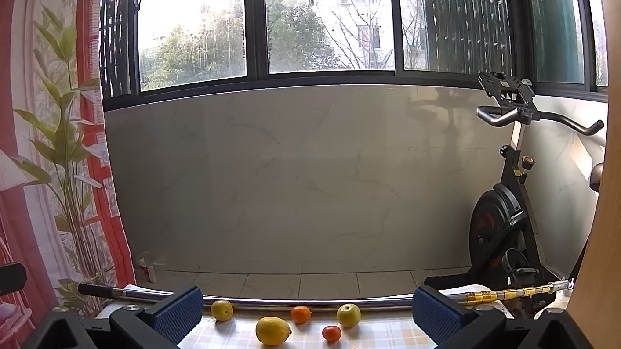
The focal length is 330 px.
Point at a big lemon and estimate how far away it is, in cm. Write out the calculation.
Position in the image: (273, 330)
Edges: (255, 331), (291, 331)
Span in the image = 291 − 255 = 36 px
Physical span ≈ 6.5 cm
Depth = focal length × physical span / span in the image = 330 × 6.5 / 36 = 59.6 cm
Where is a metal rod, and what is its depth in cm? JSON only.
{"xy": [299, 304], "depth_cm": 67.3}
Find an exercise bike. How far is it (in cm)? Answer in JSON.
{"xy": [506, 225], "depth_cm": 111.4}
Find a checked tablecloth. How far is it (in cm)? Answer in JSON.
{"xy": [387, 339], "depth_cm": 57.0}
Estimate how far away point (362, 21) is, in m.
1.485
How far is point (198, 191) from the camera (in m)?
1.658
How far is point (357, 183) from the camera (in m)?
1.590
